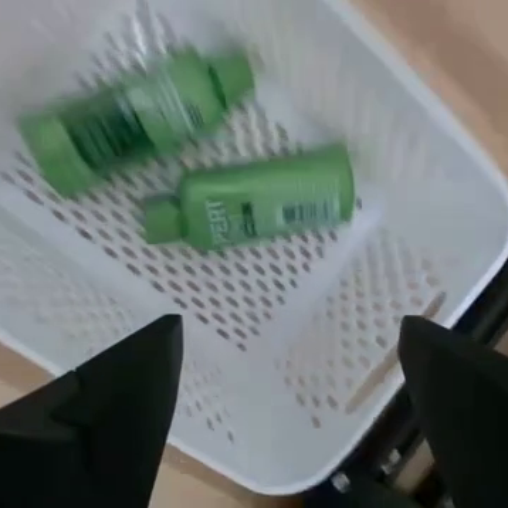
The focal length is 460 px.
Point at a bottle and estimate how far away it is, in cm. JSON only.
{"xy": [243, 203], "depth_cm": 20.4}
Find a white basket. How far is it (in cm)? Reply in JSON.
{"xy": [36, 261], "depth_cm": 19.6}
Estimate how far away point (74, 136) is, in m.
0.183
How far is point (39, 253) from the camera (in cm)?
20.2
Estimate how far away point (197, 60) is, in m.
0.191
